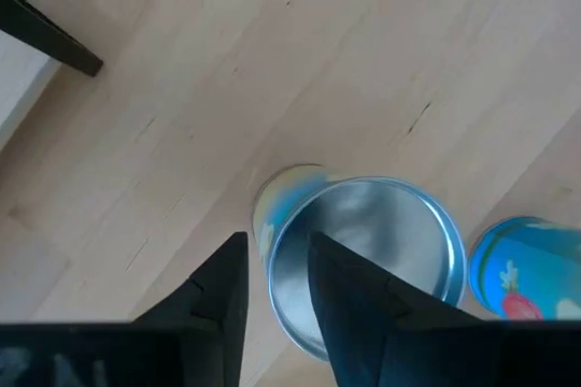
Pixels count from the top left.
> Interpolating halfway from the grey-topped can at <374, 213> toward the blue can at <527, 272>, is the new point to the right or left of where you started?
Right
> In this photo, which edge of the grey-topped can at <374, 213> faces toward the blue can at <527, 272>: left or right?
Right
